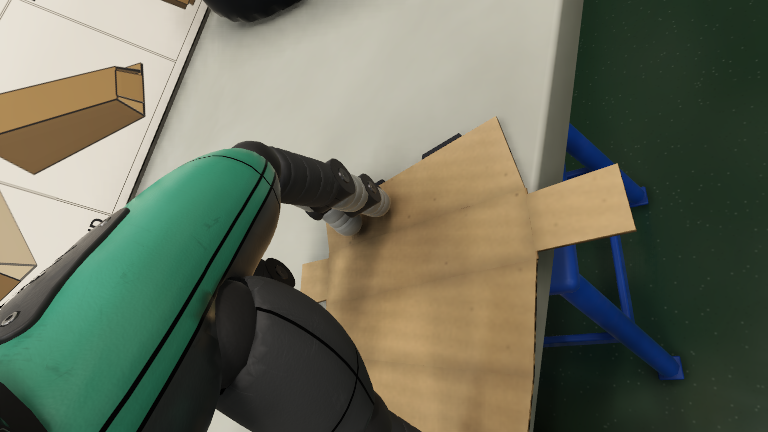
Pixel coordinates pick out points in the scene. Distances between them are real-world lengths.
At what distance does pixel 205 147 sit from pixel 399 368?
0.252 metres

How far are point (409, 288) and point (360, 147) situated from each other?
0.299 ft

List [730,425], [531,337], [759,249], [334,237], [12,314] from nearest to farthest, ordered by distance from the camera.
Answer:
[12,314], [531,337], [334,237], [730,425], [759,249]

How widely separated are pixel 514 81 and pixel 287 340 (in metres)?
0.165

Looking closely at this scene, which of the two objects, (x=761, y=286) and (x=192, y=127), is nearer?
(x=192, y=127)

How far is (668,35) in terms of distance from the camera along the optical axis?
109.8 centimetres

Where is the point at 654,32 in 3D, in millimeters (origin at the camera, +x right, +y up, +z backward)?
(628, 426, -1121)

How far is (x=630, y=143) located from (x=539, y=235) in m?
1.014

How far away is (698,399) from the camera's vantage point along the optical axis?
0.818 meters

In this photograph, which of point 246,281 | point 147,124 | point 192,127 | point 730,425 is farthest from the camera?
point 730,425

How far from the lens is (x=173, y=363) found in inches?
3.07

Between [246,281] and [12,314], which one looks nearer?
[12,314]

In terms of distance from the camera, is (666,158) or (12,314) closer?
(12,314)

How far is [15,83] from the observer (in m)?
0.388

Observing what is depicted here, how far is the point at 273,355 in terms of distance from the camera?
0.310ft

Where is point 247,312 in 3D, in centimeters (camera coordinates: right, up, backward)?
(-2.7, -1.9, -9.6)

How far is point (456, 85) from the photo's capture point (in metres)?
0.235

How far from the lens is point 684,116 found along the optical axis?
39.72 inches

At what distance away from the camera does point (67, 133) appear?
0.395 meters

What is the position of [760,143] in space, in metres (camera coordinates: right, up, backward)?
(0.707, 0.136, -0.908)

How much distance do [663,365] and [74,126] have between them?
87.8 cm

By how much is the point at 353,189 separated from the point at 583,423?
90.9cm

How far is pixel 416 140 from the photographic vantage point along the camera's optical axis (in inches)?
9.34
